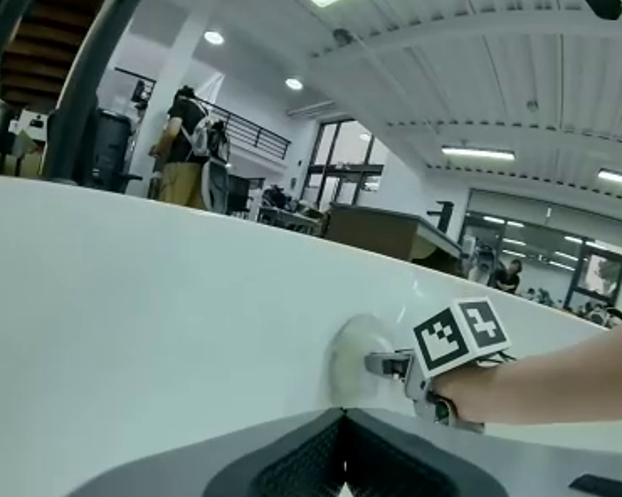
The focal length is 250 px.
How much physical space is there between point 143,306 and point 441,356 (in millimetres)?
297

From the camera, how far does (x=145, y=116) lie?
2.035 metres

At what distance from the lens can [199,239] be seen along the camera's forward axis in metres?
0.249

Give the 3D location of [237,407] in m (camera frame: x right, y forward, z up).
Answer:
(-0.093, 0.268, -0.189)

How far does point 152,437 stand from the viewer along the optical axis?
20.2cm

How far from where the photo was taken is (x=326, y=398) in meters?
0.354

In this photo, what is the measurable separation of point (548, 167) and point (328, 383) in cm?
517.7

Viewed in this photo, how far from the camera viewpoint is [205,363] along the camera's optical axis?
0.816 feet

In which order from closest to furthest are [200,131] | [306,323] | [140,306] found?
[140,306], [306,323], [200,131]

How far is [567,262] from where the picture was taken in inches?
139.99

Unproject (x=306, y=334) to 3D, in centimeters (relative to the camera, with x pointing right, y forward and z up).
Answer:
(-0.7, 33.3, -11.8)

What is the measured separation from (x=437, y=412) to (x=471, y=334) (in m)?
0.100

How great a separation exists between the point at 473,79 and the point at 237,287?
3.501m

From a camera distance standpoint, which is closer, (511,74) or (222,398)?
(222,398)

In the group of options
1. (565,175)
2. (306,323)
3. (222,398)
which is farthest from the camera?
(565,175)

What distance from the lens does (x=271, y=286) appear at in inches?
11.86

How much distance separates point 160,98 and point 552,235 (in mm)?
6419

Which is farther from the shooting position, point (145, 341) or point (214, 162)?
point (214, 162)

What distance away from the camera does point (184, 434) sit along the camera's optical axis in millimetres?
225

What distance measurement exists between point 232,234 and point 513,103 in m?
3.770

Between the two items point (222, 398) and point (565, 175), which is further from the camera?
point (565, 175)

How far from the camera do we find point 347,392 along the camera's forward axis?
353 mm

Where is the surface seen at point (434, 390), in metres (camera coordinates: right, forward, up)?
(0.135, 0.232, -0.155)
